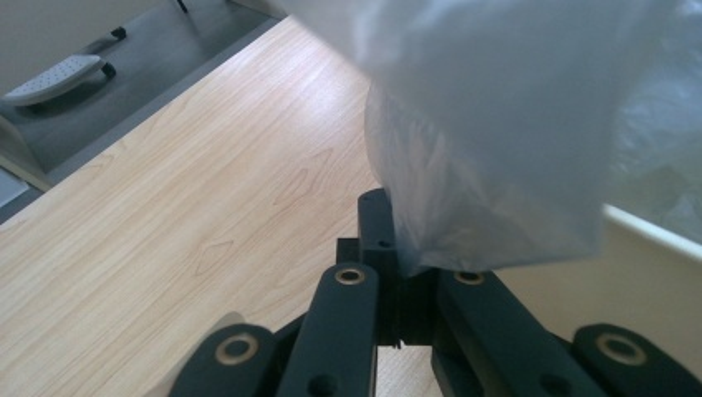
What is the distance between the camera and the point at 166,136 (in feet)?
1.06

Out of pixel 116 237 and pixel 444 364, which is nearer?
pixel 444 364

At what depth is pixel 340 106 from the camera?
11.79 inches

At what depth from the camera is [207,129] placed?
0.32 m

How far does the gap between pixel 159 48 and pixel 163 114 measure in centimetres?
160.6

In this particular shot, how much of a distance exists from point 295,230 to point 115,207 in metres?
0.16

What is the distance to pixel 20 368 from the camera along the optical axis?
21.9cm

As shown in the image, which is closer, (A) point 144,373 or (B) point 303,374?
(B) point 303,374

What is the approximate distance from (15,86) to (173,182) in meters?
1.18

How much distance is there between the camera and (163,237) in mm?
256

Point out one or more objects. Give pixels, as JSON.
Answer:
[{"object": "plastic bag", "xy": [512, 124]}]

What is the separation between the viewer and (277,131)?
298 mm

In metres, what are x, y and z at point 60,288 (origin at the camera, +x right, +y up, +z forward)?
(-0.203, -0.063, 0.248)

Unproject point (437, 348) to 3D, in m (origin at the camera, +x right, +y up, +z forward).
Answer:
(0.019, -0.032, 0.077)

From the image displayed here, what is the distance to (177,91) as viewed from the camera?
4.699ft

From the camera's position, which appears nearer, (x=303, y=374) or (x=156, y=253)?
(x=303, y=374)

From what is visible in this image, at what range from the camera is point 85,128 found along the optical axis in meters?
1.41
